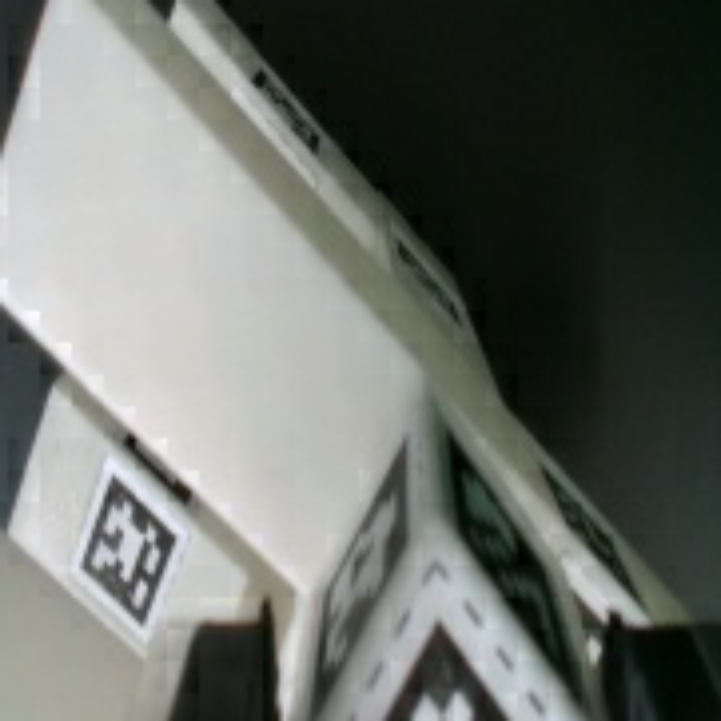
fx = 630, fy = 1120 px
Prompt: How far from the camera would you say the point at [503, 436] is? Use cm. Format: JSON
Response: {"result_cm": 10.4}

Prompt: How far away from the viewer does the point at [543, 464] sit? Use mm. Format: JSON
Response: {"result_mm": 113}

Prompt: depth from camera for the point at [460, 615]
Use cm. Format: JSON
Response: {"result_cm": 6.7}

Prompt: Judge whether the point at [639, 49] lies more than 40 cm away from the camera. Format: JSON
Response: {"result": false}

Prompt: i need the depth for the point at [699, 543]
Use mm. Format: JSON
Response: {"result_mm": 220}

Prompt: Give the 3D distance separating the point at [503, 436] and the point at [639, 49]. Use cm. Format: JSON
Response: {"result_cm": 12.6}

